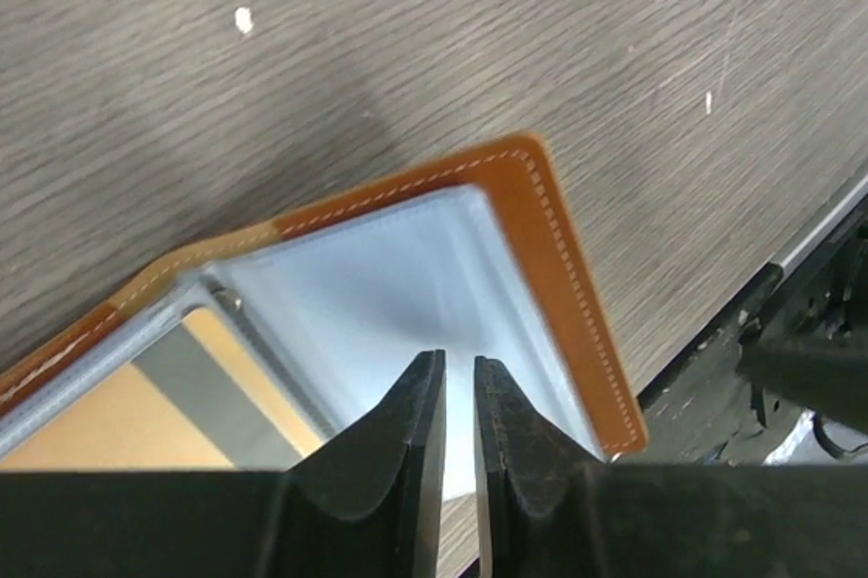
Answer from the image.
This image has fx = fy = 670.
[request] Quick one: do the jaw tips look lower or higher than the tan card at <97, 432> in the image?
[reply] Higher
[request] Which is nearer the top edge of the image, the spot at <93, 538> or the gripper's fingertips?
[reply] The gripper's fingertips
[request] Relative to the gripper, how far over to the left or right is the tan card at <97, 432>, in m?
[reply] Left 0.073 metres
